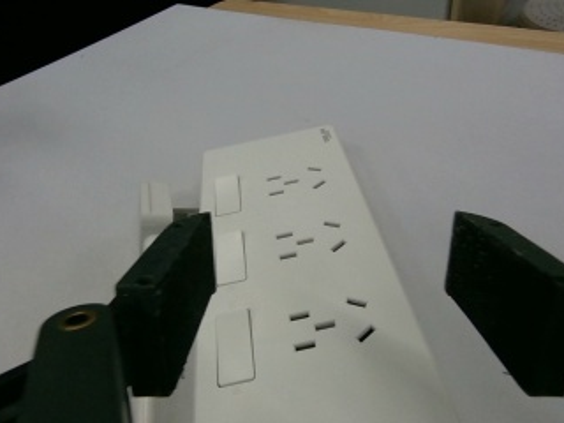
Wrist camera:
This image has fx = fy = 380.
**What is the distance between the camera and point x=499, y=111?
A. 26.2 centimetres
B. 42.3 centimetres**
A.

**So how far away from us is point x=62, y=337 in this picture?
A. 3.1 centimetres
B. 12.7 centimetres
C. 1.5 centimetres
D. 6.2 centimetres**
D.

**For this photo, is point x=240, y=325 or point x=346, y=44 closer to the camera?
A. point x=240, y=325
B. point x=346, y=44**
A.

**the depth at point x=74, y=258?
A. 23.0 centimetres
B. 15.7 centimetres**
A.

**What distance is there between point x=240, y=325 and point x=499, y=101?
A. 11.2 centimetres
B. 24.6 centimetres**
B.

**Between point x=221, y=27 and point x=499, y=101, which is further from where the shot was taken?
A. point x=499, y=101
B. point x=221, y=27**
B.

